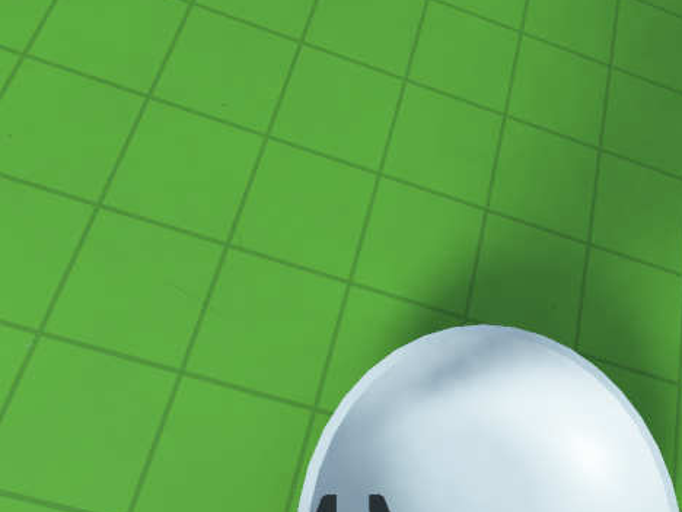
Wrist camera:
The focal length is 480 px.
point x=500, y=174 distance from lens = 191 mm
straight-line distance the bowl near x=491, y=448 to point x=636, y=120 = 157 mm
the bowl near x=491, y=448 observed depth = 157 mm
